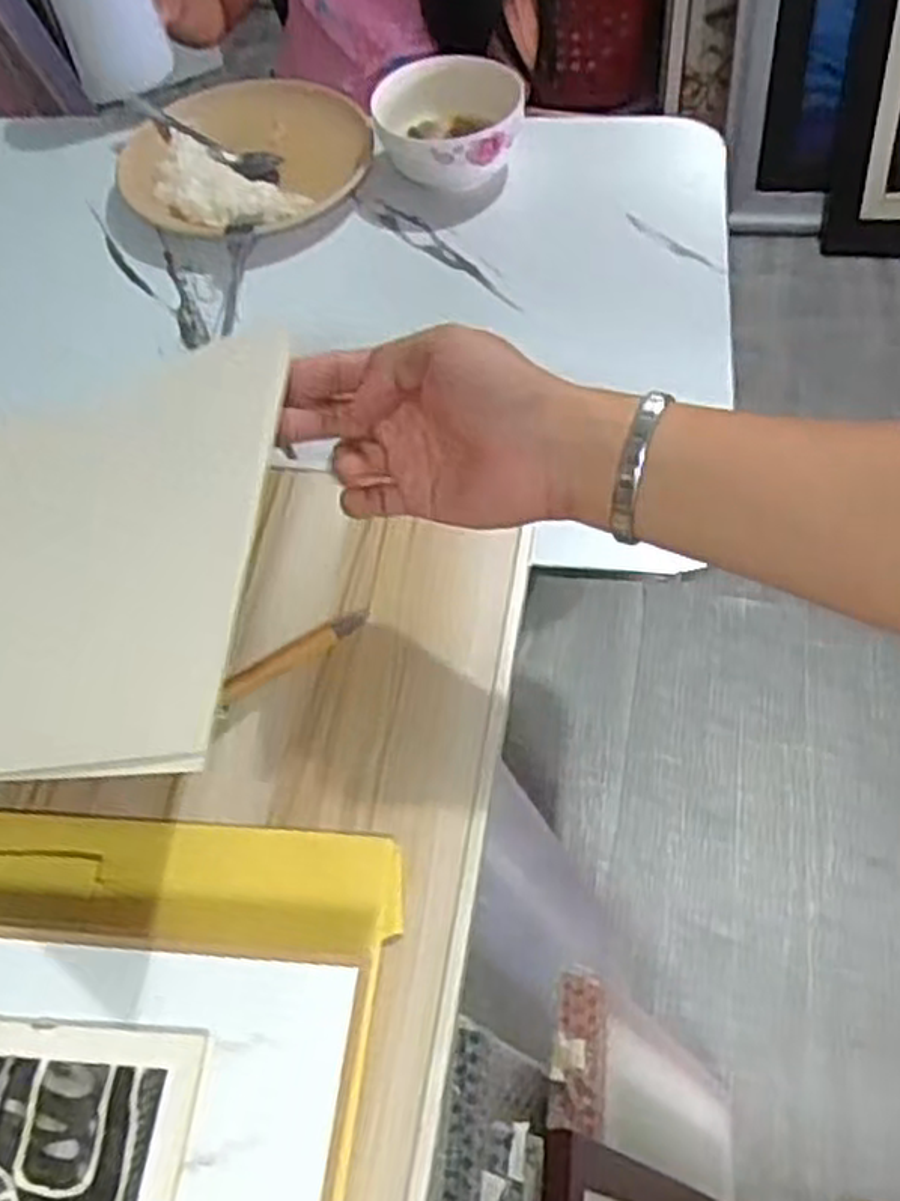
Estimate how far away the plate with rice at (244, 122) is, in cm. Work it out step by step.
Endpoints: (115, 167), (374, 147)
Physical size ≈ 22.3 cm
Apparent size = √((374 − 115)² + (167 − 147)²) = 260 px
Focal length ≈ 1030 px
Distance from the camera = focal length × physical size ÷ apparent size = 1030 × 22.3 ÷ 260 = 88.3 cm
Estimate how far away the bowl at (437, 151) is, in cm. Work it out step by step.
Endpoints: (370, 116), (524, 116)
Physical size ≈ 13.0 cm
Apparent size = 524 − 370 = 154 px
Distance from the camera = focal length × physical size ÷ apparent size = 1030 × 13.0 ÷ 154 = 86.9 cm
